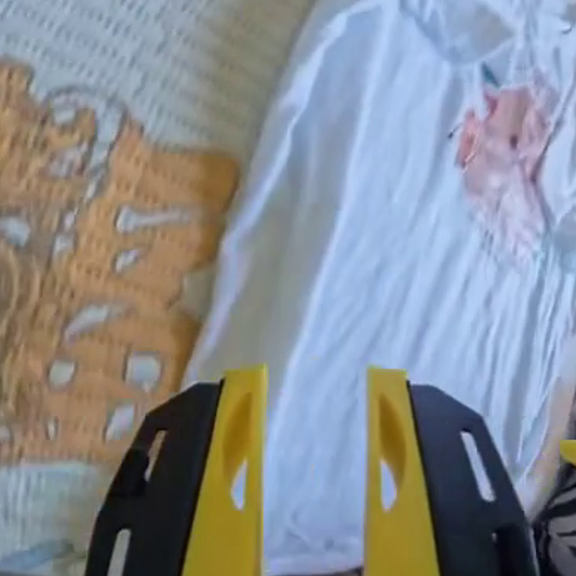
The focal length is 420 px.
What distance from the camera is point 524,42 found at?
328 mm

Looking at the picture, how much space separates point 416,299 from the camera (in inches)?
10.29

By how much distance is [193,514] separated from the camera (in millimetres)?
71

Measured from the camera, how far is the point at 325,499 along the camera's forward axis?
0.759 feet

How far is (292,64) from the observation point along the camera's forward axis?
19.1 centimetres

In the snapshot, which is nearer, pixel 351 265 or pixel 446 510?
pixel 446 510

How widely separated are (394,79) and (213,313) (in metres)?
0.175

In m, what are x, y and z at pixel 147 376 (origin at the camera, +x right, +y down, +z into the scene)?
(-0.060, 0.036, 0.169)

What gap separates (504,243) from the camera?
0.321m

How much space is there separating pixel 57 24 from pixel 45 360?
0.432 feet

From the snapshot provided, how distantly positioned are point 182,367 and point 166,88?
12.1cm

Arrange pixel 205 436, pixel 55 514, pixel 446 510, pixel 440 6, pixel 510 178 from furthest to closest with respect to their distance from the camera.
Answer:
1. pixel 510 178
2. pixel 440 6
3. pixel 55 514
4. pixel 205 436
5. pixel 446 510

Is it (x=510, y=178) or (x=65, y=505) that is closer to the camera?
(x=65, y=505)

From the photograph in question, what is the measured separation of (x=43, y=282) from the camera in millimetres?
143

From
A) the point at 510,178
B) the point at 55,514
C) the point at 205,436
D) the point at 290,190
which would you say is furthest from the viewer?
the point at 510,178

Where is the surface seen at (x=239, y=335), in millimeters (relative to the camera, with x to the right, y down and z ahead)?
(-23, 22, 191)

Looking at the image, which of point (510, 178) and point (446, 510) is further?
point (510, 178)

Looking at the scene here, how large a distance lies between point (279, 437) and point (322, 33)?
0.708ft

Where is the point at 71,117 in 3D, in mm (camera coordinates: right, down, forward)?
(-83, -68, 145)

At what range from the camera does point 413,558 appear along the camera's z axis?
0.060m

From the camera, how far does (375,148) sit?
0.226 metres

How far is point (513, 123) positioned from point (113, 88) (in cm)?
31.5

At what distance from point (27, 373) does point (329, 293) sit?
147 millimetres
